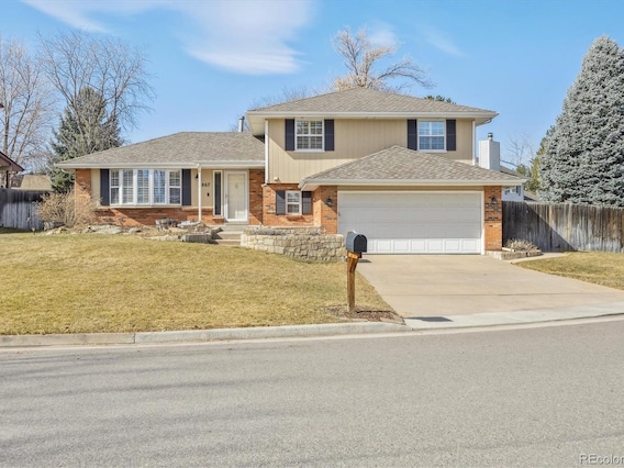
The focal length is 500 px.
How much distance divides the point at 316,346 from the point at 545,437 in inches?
141

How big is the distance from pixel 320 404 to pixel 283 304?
15.2ft

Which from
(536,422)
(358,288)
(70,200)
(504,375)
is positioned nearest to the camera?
(536,422)

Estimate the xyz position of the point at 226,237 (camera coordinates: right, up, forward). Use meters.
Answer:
(-3.24, -0.14, 19.11)

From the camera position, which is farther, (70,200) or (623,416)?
(70,200)

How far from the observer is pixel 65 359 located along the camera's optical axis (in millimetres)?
6330

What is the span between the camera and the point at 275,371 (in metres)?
5.75

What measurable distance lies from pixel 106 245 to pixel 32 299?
5.59 m

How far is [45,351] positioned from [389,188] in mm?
13925

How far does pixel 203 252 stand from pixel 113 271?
3.43 metres

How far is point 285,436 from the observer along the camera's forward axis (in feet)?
12.9

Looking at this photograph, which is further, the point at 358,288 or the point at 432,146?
the point at 432,146

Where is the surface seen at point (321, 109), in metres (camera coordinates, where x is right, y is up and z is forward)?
(0.39, 5.32, 21.53)

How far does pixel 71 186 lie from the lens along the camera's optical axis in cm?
3217

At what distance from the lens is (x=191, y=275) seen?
37.6 feet

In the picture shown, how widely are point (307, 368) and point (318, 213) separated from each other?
44.4 ft

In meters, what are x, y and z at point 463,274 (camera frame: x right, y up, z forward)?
(4.31, -1.14, 14.52)

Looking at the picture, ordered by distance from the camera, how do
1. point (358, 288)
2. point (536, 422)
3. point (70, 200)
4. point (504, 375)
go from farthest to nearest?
1. point (70, 200)
2. point (358, 288)
3. point (504, 375)
4. point (536, 422)

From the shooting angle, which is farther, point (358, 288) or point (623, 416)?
point (358, 288)

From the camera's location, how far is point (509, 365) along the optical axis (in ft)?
19.9

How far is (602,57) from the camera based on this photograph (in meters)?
24.6

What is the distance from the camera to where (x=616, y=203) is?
23.7 meters

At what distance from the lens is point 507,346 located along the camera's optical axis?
7.08 metres
